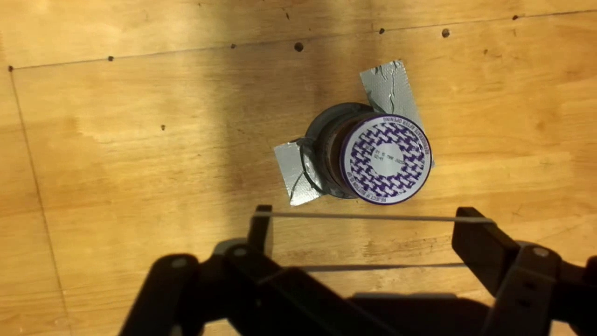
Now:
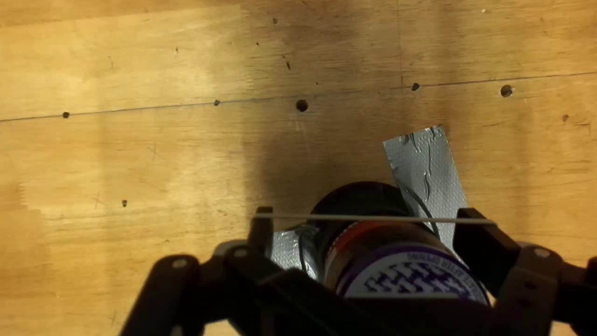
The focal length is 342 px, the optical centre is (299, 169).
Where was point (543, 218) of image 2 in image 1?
[472, 125]
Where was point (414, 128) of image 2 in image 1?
[382, 61]
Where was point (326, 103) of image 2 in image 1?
[317, 45]
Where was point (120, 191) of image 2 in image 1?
[159, 118]
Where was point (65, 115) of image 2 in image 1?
[110, 58]
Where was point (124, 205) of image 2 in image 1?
[163, 129]
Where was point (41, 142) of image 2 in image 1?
[91, 80]
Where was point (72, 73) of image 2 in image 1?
[114, 24]
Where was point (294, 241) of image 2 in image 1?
[296, 149]
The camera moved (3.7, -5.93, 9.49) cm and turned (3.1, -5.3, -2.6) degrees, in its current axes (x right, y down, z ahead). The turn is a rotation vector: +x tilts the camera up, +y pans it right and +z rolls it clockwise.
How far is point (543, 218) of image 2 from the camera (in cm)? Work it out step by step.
In image 1: (472, 125)
Lens distortion: small
Without the rotation = (472, 125) rotated by (-3.1, 5.3, 2.6) degrees = (514, 151)
Parallax in y = 151 - 218 = -67 px
Pixels from centre = 151 - 169 = -18 px
Depth = (focal length * move down - pixels from centre * move ahead) / parallax = (342 * (-5.93) - (-18) * 9.49) / (-67) = (-2028.06 - (-170.82)) / (-67) = -1857.24 / (-67) = 27.7 cm
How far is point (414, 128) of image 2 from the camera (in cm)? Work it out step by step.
In image 1: (382, 61)
Lens distortion: small
Without the rotation = (382, 61) rotated by (-3.1, 5.3, 2.6) degrees = (419, 83)
Parallax in y = 83 - 128 = -45 px
Pixels from centre = 83 - 169 = -86 px
Depth = (focal length * move down - pixels from centre * move ahead) / parallax = (342 * (-5.93) - (-86) * 9.49) / (-45) = (-2028.06 - (-816.14)) / (-45) = -1211.92 / (-45) = 26.9 cm
